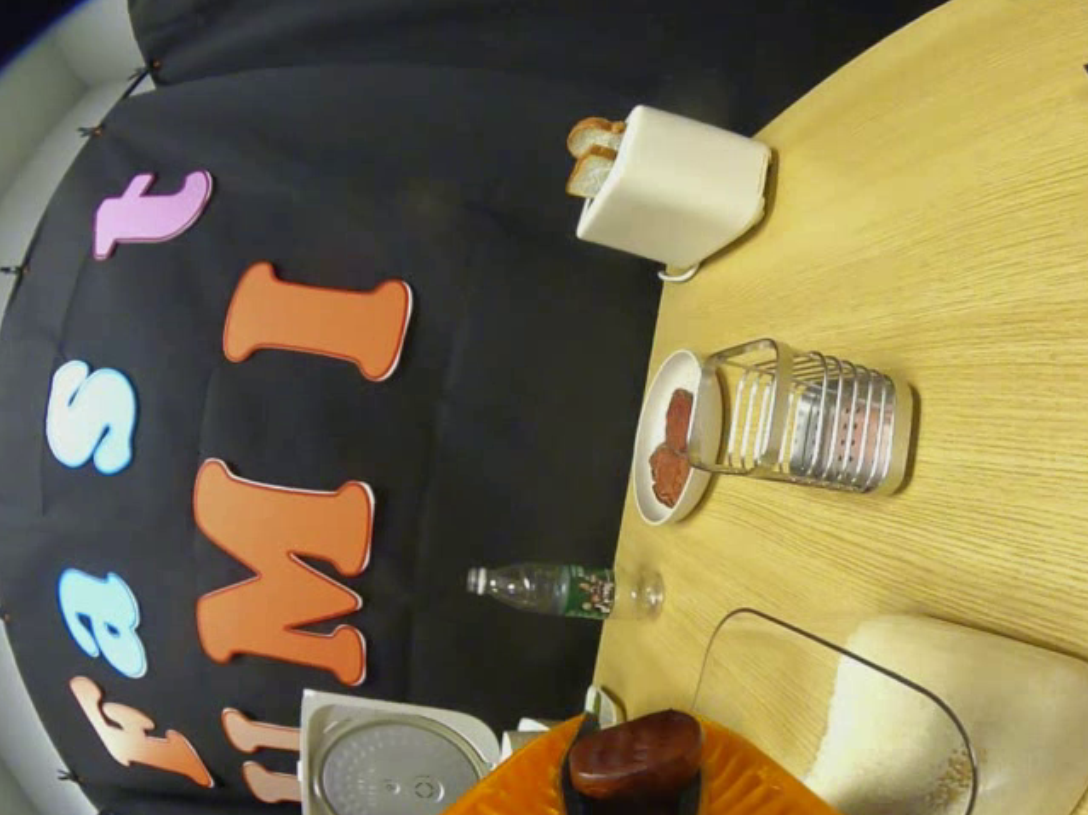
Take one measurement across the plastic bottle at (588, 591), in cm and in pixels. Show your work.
Actual size ≈ 22.2 cm
Endpoints: (467, 580), (662, 599)
Size in the image = √((662 − 467)² + (599 − 580)²) = 196 px
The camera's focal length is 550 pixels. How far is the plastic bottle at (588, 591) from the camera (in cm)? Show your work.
Depth = focal length × actual size ÷ size in the image = 550 × 22.2 ÷ 196 = 62.3 cm
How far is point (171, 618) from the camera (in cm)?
66.0
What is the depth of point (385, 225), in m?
0.699
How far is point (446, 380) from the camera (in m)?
0.768
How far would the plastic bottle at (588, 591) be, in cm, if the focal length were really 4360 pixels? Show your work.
Depth = focal length × actual size ÷ size in the image = 4360 × 22.2 ÷ 196 = 493.8 cm
